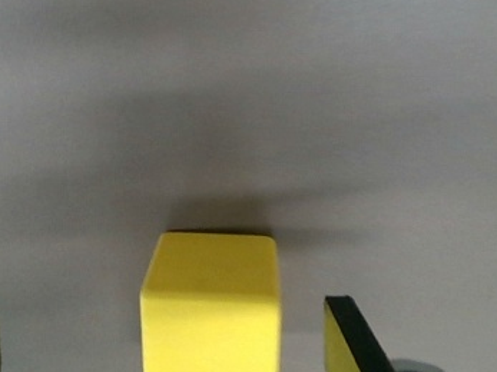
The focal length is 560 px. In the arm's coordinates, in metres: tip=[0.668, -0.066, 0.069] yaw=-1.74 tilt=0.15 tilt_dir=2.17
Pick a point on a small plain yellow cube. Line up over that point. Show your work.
Small plain yellow cube: at (212, 322)
Going straight down, the gripper lands at: (190, 208)
Error right in the picture ≈ 0.013 m
Error up in the picture ≈ -0.026 m
Picture right, in the arm's axes = (cos(yaw), sin(yaw)) = (cos(-1.74), sin(-1.74)) = (-0.168, -0.986)
Picture up, in the arm's axes = (-sin(yaw), cos(yaw)) = (0.986, -0.168)
Move = error right × picture right + error up × picture up = 0.013 × (-0.168, -0.986) + (-0.026) × (0.986, -0.168) = (-0.028, -0.008) m
Target = tip + move = (0.668, -0.066) + (-0.028, -0.008) = (0.640, -0.074) m
Length of the move = √((-0.028)² + (-0.008)²) = 0.029 m
Lined up to begin with (within 0.02 m)? 0.029 ≥ 0.02, so no
